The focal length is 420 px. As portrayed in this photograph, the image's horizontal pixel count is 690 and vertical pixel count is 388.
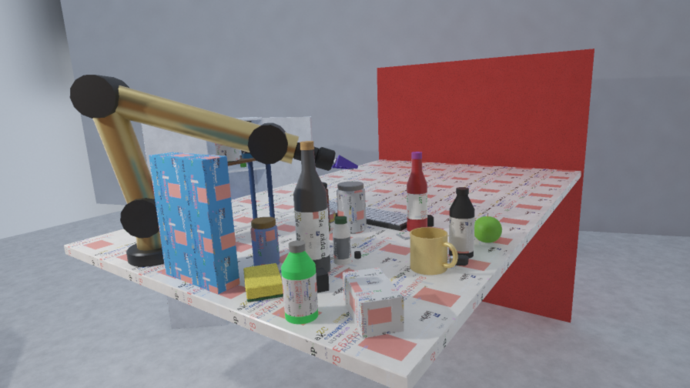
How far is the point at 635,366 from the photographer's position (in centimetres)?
184.5

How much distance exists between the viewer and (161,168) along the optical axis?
0.913m

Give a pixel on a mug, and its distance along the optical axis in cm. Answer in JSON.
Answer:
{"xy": [430, 251], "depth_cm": 91.9}

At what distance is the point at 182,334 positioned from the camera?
2258 mm

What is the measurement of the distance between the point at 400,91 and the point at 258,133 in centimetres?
164.5

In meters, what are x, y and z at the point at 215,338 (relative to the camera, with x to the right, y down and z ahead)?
(-0.683, 0.760, 2.208)

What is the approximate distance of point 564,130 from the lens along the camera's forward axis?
6.711 feet

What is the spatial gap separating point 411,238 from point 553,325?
167.5 centimetres

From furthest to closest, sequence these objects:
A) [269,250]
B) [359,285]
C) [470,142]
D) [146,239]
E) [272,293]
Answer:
1. [470,142]
2. [146,239]
3. [269,250]
4. [272,293]
5. [359,285]

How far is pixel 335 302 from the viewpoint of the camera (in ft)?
2.698

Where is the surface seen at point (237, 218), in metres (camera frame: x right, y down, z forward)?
(-0.373, 0.084, 1.457)

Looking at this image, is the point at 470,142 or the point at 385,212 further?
the point at 470,142

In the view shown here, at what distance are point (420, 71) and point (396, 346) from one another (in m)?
2.016

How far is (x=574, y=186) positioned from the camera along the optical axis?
207.0cm

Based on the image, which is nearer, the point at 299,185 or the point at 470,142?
the point at 299,185

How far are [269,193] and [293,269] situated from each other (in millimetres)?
648

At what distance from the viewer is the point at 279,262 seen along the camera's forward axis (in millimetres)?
1012

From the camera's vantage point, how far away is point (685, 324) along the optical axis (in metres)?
2.155

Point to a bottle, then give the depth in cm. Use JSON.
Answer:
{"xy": [417, 195], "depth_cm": 119.8}

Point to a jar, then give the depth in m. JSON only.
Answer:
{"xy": [265, 241], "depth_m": 0.975}
